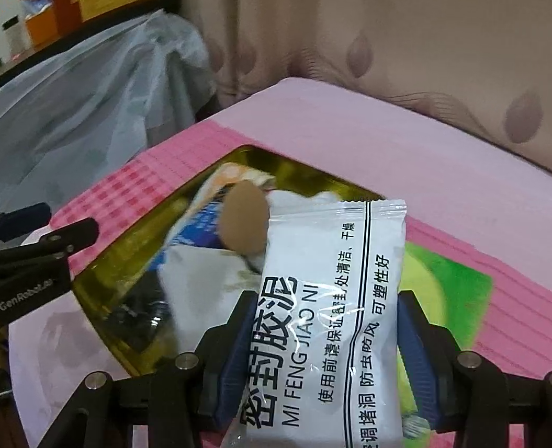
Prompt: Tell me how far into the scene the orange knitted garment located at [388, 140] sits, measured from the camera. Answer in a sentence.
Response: The camera can't see the orange knitted garment from here.

Prompt: Give me the range from the camera to point [387, 29]. Tell me briefly.
Response: It's 0.412m away.

Prompt: Find the white sealing-putty packet. Give the pixel, then the depth in m.
Response: [329, 332], 0.105m

Prompt: What's the distance from my viewpoint to point [125, 331]? Tell me briefly.
Response: About 0.199m from the camera.

